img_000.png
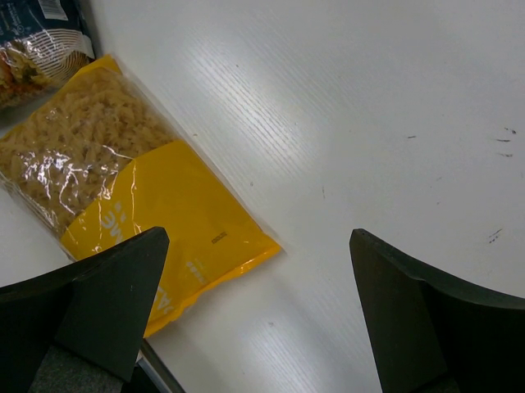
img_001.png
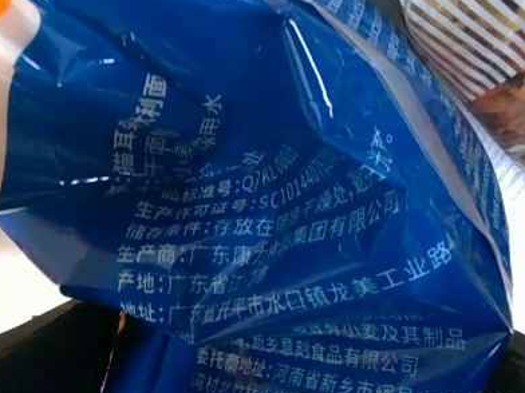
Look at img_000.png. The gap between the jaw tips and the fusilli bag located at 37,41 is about 32 cm.
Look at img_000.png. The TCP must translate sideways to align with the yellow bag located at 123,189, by 13 cm left.
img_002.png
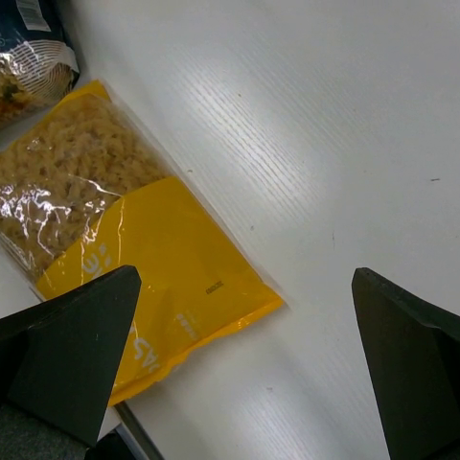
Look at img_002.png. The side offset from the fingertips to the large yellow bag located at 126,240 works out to 10 cm left.
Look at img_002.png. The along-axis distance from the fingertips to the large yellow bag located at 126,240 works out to 10 cm.
